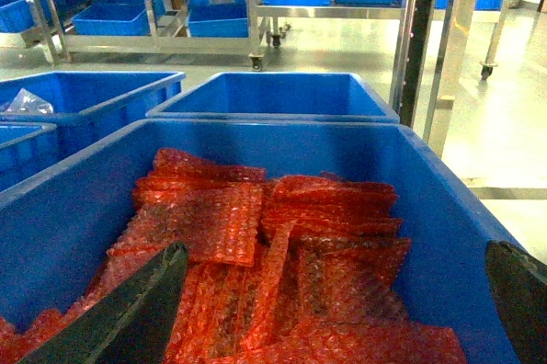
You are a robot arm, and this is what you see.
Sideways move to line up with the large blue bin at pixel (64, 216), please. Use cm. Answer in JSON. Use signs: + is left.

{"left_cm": 21.4}

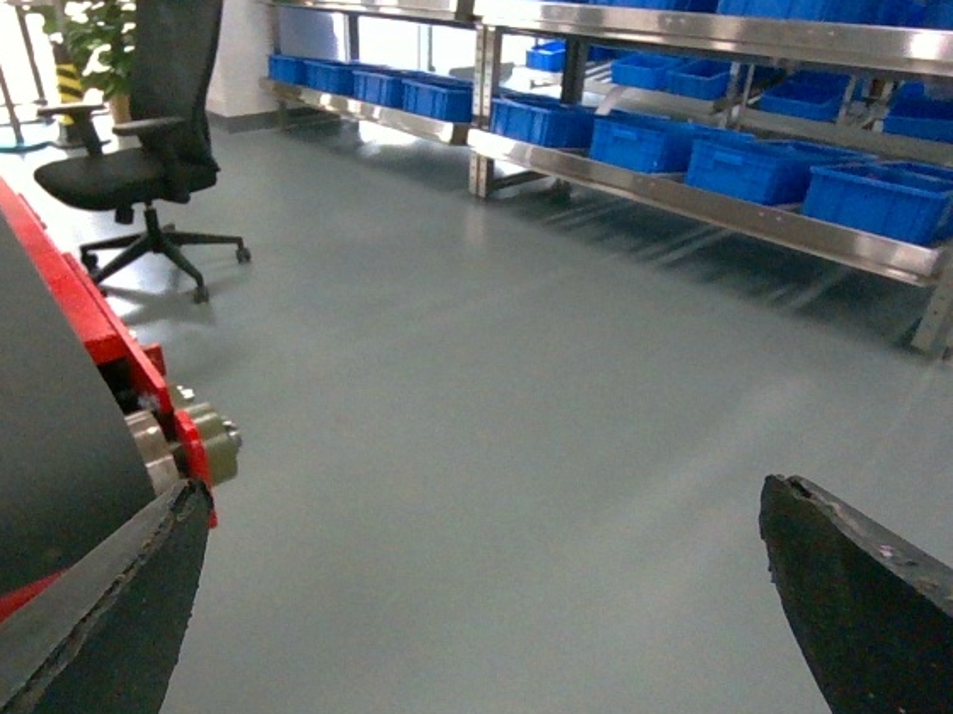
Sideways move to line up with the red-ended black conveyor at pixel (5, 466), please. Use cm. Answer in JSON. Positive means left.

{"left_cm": 28.4}

